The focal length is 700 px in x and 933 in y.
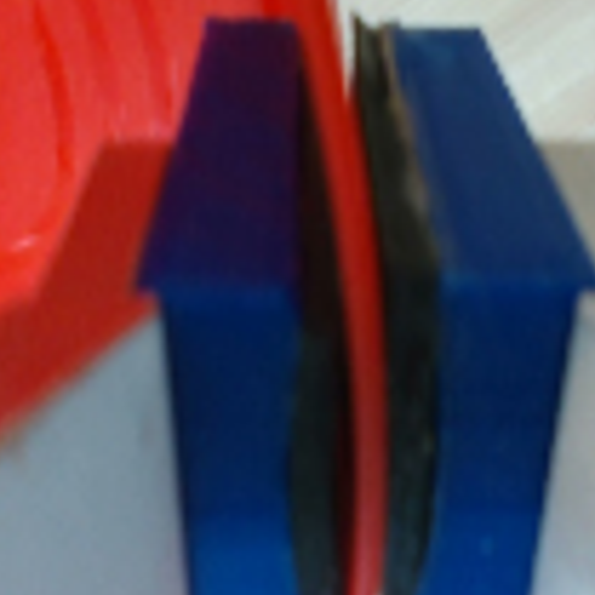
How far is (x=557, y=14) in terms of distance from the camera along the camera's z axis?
22.0 centimetres

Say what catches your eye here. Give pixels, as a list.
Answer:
- bowl (65, 168)

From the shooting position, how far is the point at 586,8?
22.1 cm

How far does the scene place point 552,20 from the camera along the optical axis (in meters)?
0.221

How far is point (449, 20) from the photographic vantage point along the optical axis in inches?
8.58

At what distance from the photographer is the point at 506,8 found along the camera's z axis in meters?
0.218

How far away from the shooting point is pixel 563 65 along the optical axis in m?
0.225

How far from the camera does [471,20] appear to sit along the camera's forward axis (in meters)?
0.218
